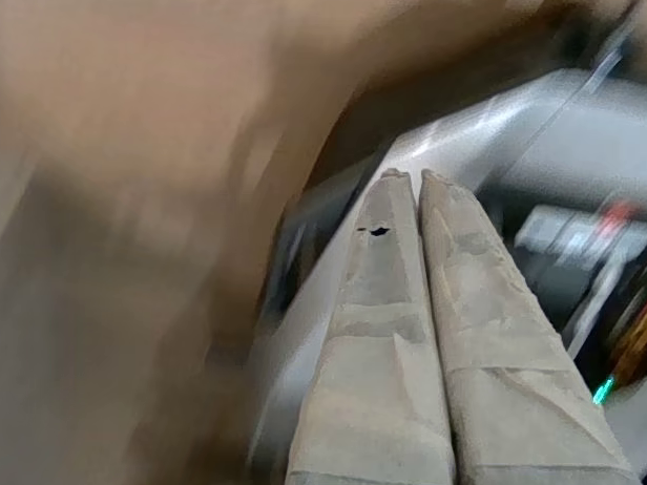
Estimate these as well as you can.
The spot at column 385, row 125 closer than 0.31 m to the lens?
1) No 2) Yes
=> 1) No
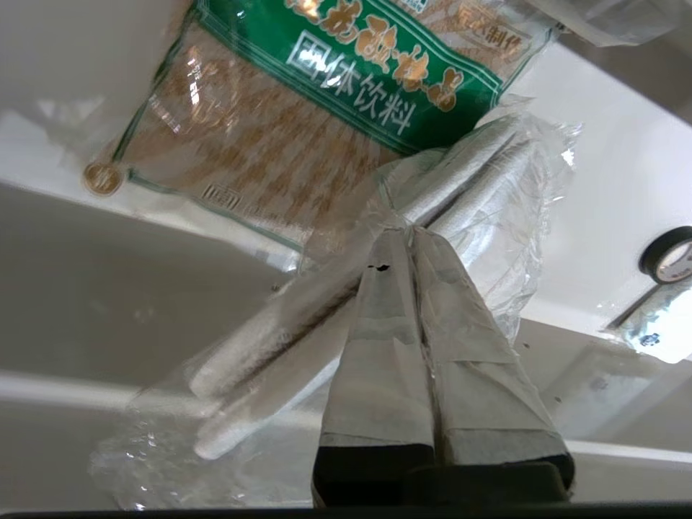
The spot at column 656, row 318 closer than 0.2 m to the lens?
1) No 2) Yes
=> 1) No
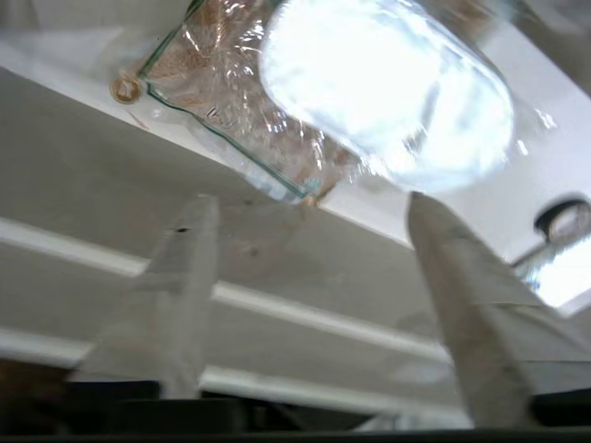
The spot at column 348, row 135 closer than 0.2 m to the lens?
1) No 2) Yes
=> 1) No
